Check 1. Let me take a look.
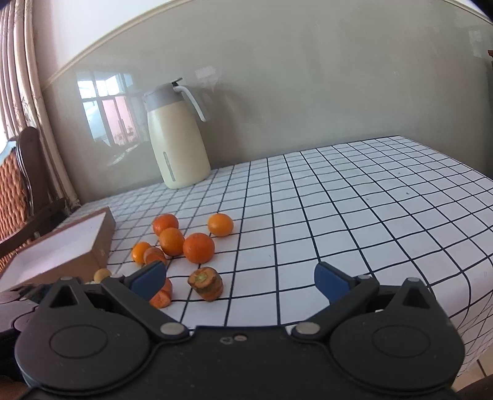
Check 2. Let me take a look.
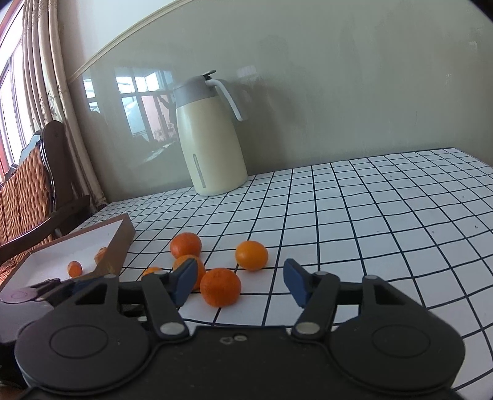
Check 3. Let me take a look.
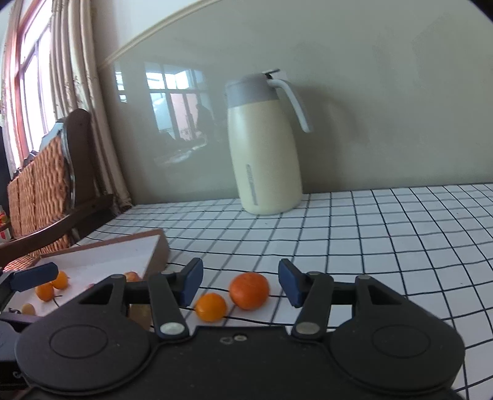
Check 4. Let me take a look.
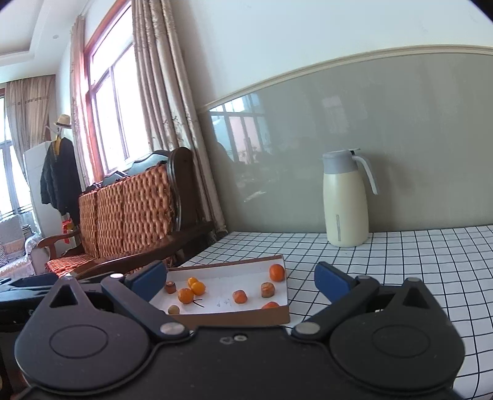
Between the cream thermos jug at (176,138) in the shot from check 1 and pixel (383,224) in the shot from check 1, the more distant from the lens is the cream thermos jug at (176,138) in the shot from check 1.
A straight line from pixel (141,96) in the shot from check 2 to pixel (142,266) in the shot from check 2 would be 53.9 cm long.
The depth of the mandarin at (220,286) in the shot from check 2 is 20.1 cm.
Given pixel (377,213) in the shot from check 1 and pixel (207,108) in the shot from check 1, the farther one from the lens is pixel (207,108) in the shot from check 1.
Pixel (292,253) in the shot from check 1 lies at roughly 25.2 cm from the camera.
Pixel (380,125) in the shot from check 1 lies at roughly 57.0 cm from the camera.
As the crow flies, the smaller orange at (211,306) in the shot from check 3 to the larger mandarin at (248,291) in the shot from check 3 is 4.0 cm.
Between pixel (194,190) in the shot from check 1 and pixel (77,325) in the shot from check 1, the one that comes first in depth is pixel (77,325) in the shot from check 1.
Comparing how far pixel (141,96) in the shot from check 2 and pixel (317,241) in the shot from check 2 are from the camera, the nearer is pixel (317,241) in the shot from check 2.
